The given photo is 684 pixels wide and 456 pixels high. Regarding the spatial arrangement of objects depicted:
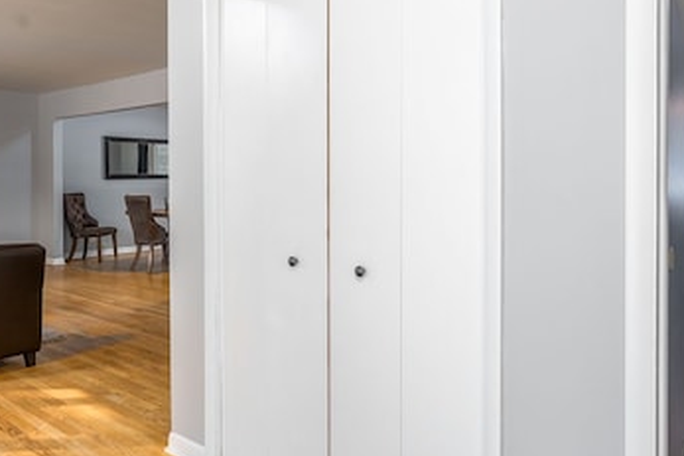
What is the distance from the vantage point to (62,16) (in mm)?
4531

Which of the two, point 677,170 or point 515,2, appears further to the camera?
point 677,170

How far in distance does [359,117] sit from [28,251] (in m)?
2.84

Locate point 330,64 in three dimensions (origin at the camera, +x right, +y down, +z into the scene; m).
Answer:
(-0.04, -0.57, 2.00)

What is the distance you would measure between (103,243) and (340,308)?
8382 mm

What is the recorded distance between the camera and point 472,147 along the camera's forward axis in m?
1.67

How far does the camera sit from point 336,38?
1.97 metres

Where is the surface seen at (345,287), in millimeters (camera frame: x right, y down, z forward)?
(15, 197, 2035)

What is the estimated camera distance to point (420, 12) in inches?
68.5

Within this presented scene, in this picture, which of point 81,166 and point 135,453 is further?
point 81,166

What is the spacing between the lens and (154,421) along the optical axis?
3092mm

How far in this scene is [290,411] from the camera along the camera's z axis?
2.25m

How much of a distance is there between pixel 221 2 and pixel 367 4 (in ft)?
2.54

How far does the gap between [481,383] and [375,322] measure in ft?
1.34

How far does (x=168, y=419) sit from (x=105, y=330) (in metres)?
2.05

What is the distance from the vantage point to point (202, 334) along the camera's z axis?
2.56m

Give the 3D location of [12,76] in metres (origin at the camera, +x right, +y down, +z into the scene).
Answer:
(-3.99, -1.85, 7.09)

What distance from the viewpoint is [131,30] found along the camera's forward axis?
16.4 ft

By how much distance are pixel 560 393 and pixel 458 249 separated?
0.47 m

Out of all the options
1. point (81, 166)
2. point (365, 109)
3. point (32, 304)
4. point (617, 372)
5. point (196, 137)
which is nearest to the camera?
point (617, 372)

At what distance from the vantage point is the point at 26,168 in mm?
8603

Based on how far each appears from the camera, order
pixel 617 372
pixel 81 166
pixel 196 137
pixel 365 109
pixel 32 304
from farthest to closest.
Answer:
pixel 81 166 → pixel 32 304 → pixel 196 137 → pixel 365 109 → pixel 617 372

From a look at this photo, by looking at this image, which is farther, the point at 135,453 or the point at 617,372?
the point at 135,453
